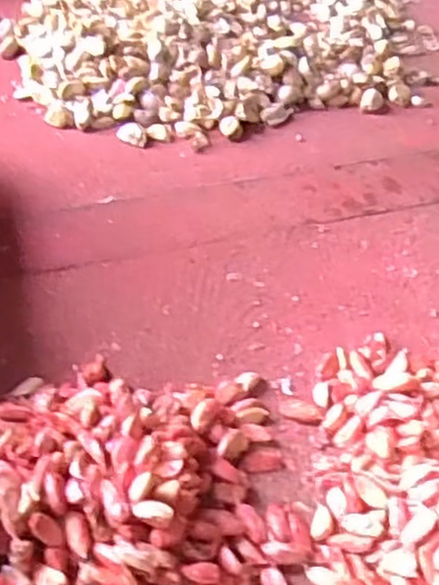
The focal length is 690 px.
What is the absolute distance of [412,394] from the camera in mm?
485

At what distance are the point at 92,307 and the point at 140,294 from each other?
3.8cm

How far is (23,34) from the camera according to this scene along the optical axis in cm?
81.3

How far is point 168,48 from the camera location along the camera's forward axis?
28.65 inches

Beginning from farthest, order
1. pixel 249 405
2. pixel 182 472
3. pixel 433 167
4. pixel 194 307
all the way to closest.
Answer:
pixel 433 167
pixel 194 307
pixel 249 405
pixel 182 472

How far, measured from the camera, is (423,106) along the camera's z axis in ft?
2.433

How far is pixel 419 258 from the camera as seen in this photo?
23.35 inches

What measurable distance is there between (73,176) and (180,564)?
1.232 feet

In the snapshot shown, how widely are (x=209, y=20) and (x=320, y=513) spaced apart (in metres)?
0.597

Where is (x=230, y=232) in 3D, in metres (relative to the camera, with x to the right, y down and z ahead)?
(0.010, -0.052, 0.596)

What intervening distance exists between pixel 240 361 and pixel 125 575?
0.177m

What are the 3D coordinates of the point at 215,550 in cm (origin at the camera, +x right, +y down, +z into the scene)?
(-0.2, 14.3, 40.3)

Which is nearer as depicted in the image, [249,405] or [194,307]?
[249,405]

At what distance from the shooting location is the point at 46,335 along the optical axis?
20.68 inches

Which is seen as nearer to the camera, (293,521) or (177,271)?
(293,521)

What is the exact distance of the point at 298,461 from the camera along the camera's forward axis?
46.4cm

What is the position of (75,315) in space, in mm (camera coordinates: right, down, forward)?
(-110, 17, 535)

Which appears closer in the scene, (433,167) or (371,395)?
(371,395)

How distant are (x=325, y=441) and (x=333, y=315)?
0.355ft

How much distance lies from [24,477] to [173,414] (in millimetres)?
100

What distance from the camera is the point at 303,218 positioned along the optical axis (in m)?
0.612

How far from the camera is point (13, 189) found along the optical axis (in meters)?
0.623

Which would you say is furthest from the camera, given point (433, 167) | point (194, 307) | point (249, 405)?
point (433, 167)
